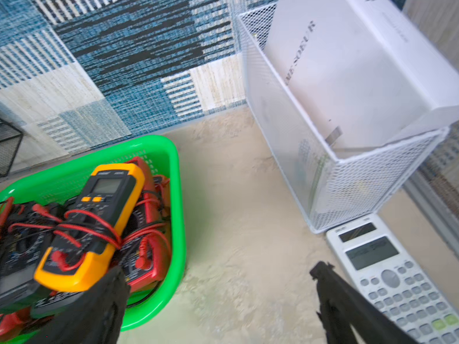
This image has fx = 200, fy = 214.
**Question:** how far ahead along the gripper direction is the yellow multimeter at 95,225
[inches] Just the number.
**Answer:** 4.1

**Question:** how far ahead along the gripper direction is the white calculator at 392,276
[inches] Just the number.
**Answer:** 4.0

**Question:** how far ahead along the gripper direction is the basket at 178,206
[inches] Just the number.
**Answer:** 6.1

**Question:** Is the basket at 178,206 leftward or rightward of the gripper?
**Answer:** left

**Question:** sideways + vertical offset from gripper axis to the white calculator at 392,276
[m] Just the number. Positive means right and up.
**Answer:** (+0.212, -0.133)

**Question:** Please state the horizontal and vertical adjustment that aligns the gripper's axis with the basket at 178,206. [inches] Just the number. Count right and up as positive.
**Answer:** (-2.3, -3.0)

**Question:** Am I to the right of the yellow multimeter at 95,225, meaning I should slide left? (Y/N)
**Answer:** Y

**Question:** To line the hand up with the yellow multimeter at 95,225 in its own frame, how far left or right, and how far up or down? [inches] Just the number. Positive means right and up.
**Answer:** (-5.5, -2.5)

